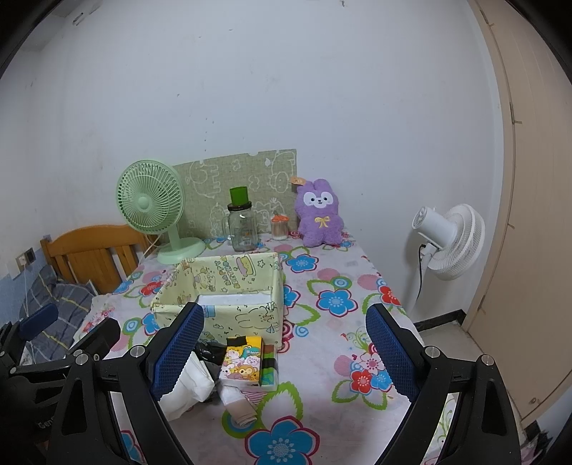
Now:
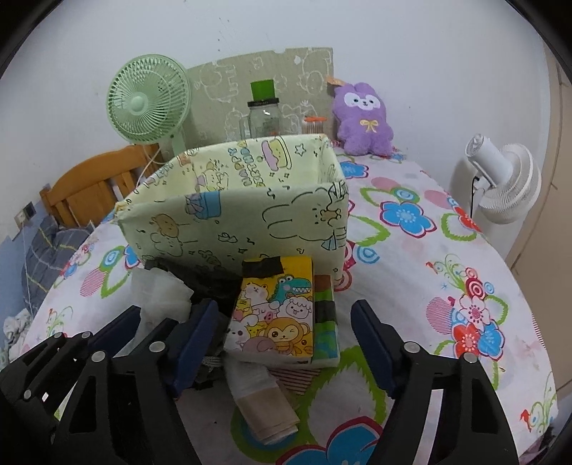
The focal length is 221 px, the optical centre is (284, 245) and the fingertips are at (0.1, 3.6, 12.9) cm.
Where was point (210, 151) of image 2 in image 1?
[202, 261]
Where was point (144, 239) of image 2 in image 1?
[170, 323]
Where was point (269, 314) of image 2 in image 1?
[239, 363]
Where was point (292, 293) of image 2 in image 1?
[250, 354]
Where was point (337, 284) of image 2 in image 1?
[279, 349]
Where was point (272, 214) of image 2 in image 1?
[240, 317]
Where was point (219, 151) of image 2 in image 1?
[209, 262]
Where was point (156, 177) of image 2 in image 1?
[170, 281]
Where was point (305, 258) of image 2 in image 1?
[258, 337]
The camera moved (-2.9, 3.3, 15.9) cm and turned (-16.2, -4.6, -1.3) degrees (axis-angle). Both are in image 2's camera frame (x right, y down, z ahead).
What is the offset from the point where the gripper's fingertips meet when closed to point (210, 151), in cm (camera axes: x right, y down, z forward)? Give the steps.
Match in image 1: (202, 261)
Lens distortion: too large to triangulate
Depth by eye ≈ 25.8 cm
Right of the camera ≈ -9.7 cm
Down from the camera ≈ -12.2 cm
Offset = (right, down, depth) - fingertips = (-9.7, -12.2, 25.8) - (0.1, 3.6, 12.9) = (-9.8, -15.8, 12.9) cm
Is that point where the fingertips would close? no
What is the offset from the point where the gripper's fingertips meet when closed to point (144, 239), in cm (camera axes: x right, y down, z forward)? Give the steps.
Match in image 1: (170, 323)
Lens distortion: too large to triangulate
Depth by eye ≈ 16.4 cm
Right of the camera ≈ -12.1 cm
Down from the camera ≈ -0.5 cm
Offset = (right, down, depth) - fingertips = (-12.1, -0.5, 16.4) - (0.1, 3.6, 12.9) = (-12.2, -4.1, 3.5) cm
Is that point where the fingertips would close? no
